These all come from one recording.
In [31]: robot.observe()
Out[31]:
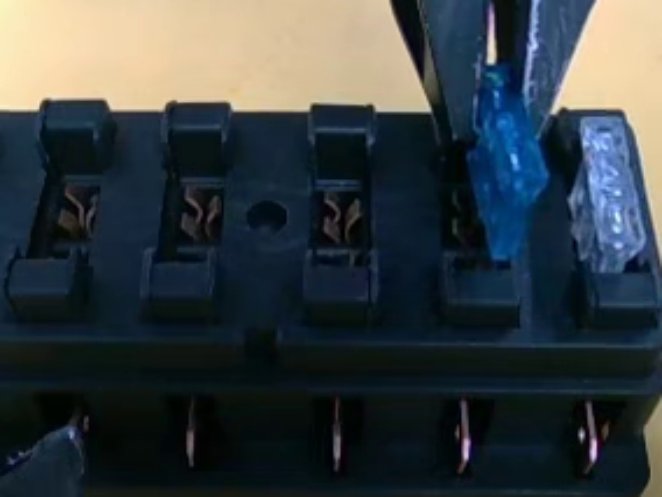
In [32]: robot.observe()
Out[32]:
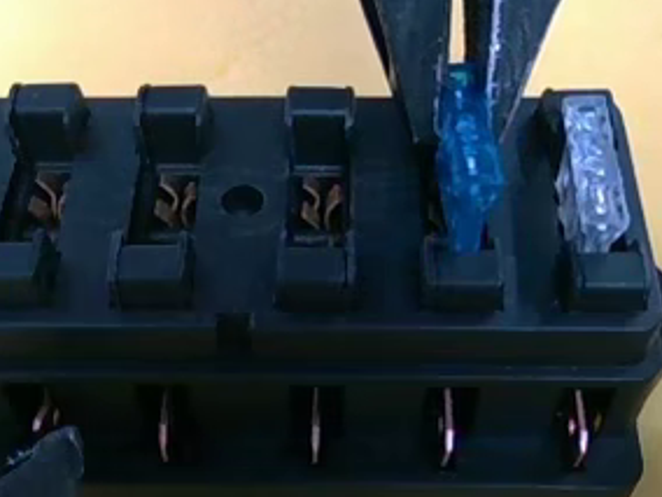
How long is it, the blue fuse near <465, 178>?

2.0 cm

